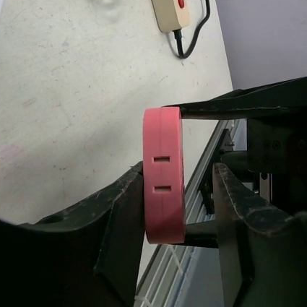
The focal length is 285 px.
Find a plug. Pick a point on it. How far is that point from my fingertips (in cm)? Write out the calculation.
Where the fingertips would meet: at (181, 168), depth ≈ 14.9 cm
Plug: at (163, 173), depth ≈ 12.6 cm
Ahead = object depth - fingertip depth = 12.6 - 14.9 = -2.3 cm
Right of the fingertips ≈ -0.7 cm
Down from the fingertips ≈ 0.0 cm
Total distance = √(ahead² + right² + down²) = √((-2.3)² + (-0.7)² + 0.0²) = 2.4 cm
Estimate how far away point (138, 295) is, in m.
0.300
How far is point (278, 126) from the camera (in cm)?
18.9
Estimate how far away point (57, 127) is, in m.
0.209
